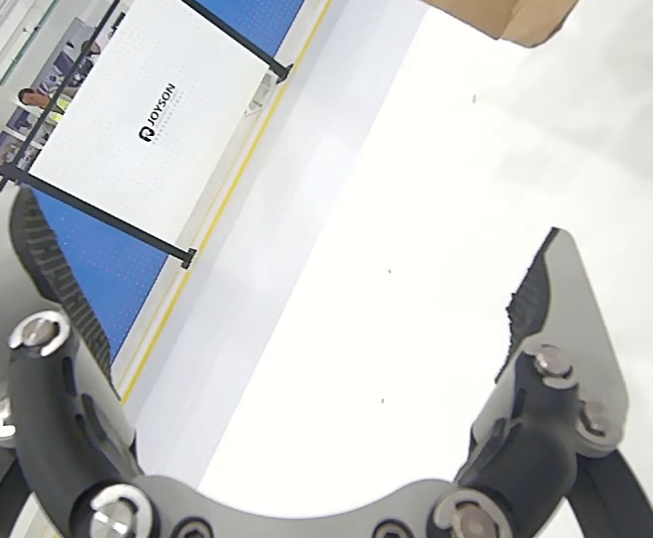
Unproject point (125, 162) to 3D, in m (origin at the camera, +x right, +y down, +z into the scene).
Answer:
(-1.091, -0.575, 2.465)

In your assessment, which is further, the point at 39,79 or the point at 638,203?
the point at 39,79

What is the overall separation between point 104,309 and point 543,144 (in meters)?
2.566

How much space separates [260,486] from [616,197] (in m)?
0.361

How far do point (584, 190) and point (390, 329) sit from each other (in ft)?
0.570

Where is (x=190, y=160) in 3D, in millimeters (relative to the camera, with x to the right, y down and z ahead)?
(-785, -624, 2654)

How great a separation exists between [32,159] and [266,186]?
1310 mm

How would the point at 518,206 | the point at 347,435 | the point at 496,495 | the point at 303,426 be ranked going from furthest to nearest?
1. the point at 303,426
2. the point at 347,435
3. the point at 518,206
4. the point at 496,495

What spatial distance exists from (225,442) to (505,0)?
0.472 m

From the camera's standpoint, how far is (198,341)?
2.226 m

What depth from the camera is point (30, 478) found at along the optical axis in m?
0.069

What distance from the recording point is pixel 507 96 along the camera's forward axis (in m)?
0.399

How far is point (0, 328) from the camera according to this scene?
0.084 meters

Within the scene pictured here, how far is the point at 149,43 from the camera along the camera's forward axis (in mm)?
2477

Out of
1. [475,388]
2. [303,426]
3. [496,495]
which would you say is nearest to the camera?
[496,495]

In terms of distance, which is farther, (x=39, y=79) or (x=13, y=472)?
(x=39, y=79)

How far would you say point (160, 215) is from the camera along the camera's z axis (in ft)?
8.510

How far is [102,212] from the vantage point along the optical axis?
2.419m

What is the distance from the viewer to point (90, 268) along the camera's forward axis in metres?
2.442

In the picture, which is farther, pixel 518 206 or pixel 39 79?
pixel 39 79

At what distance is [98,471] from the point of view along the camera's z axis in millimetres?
70

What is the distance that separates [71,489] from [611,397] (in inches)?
3.59

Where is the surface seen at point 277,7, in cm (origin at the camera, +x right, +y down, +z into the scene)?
(-30.8, -169.2, 288.4)
